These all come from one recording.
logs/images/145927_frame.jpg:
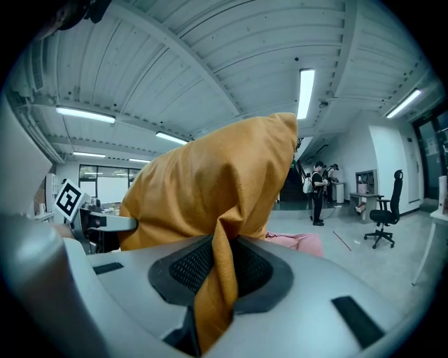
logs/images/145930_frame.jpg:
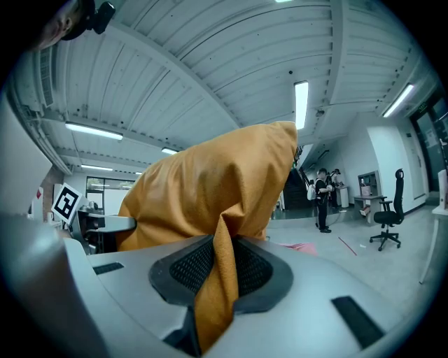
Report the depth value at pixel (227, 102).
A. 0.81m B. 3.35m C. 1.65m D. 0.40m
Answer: C.
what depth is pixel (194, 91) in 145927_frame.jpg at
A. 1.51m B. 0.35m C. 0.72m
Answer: A.
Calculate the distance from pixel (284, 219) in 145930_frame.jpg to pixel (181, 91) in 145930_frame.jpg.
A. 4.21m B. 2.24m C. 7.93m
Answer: A.
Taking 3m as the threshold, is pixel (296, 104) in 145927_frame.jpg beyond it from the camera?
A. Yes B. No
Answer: B.
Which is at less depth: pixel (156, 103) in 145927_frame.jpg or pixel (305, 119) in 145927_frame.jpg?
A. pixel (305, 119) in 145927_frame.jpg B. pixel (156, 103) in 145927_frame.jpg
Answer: B.
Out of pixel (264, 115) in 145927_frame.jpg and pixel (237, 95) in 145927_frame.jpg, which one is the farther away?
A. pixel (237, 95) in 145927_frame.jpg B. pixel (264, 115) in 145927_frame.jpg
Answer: B.
